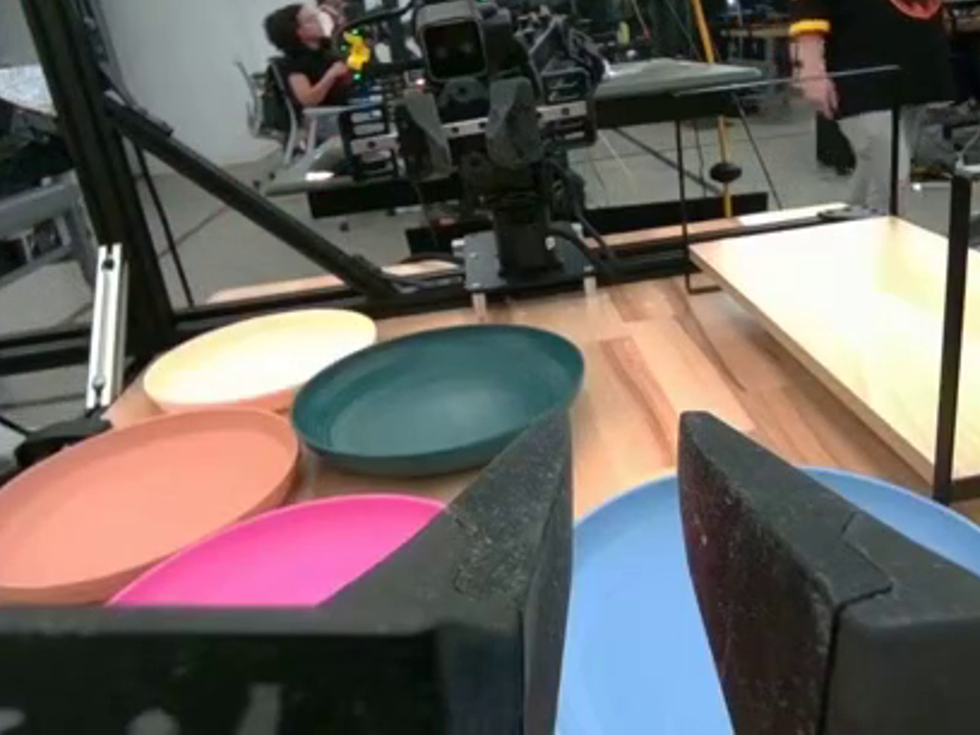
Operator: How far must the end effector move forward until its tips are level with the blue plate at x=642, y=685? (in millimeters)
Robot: 134 millimeters in the pointing direction.
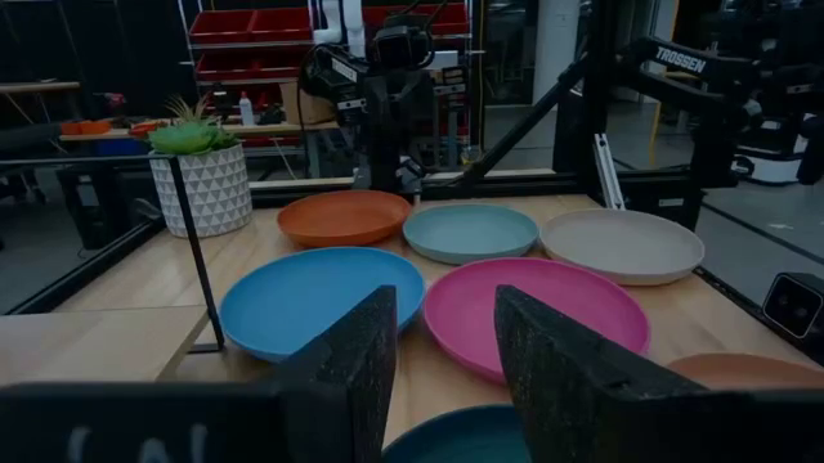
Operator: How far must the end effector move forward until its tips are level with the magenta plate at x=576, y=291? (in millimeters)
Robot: 288 millimeters in the pointing direction.
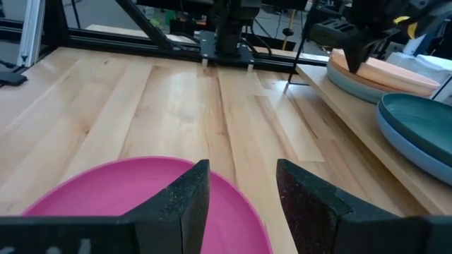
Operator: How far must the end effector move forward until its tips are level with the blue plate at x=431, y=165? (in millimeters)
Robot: 107 millimeters in the pointing direction.
